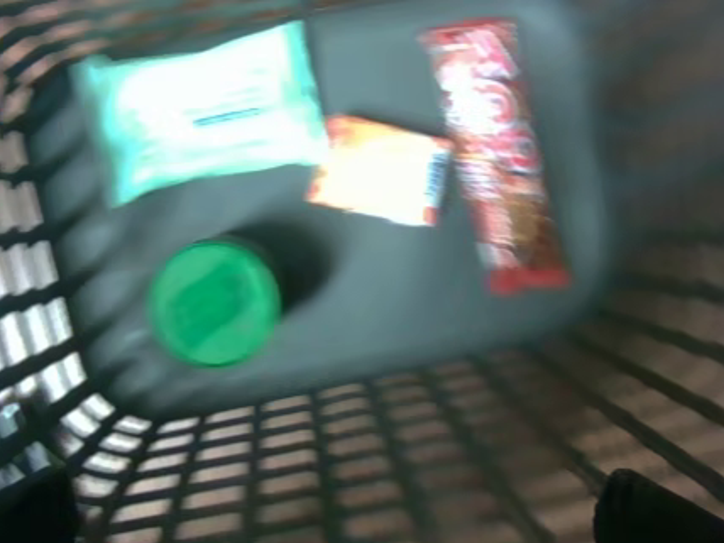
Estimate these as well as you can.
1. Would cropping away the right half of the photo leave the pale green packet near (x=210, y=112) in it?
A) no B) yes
B
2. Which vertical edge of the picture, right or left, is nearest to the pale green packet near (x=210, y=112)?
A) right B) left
B
